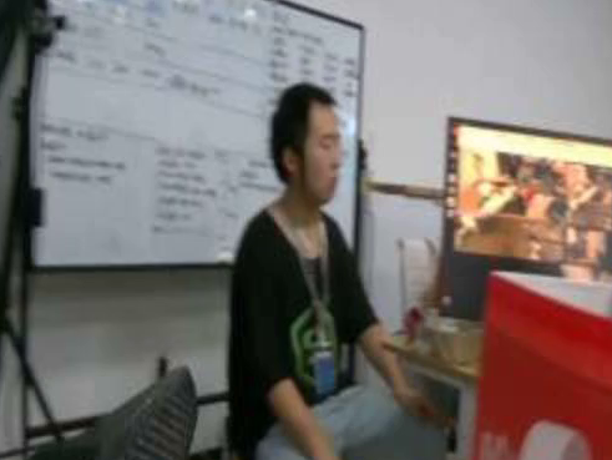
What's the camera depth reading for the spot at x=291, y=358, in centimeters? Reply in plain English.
The image puts the spot at x=291, y=358 at a depth of 174 cm.
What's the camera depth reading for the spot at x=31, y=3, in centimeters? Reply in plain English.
The image puts the spot at x=31, y=3 at a depth of 121 cm.
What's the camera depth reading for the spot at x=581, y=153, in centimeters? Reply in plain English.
The image puts the spot at x=581, y=153 at a depth of 141 cm.
